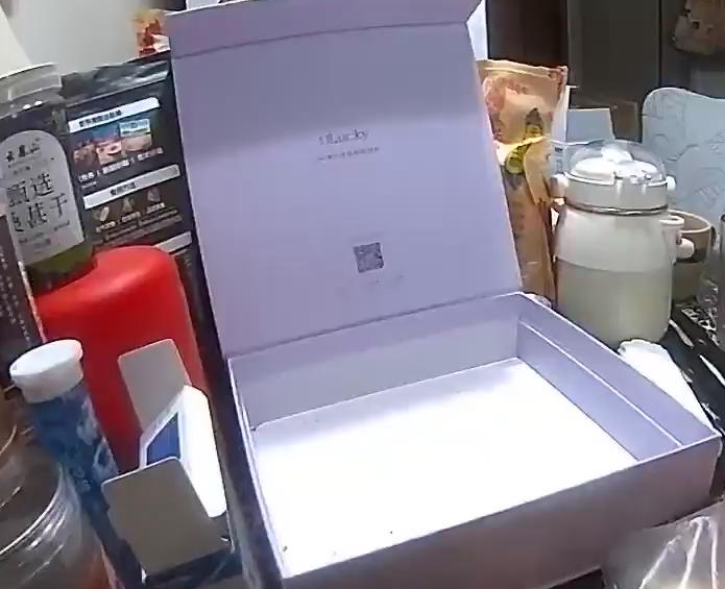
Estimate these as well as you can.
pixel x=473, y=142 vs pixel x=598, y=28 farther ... pixel x=598, y=28
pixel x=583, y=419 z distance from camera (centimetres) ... 39.9
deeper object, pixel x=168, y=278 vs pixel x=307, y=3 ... pixel x=307, y=3
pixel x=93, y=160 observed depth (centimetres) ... 40.0
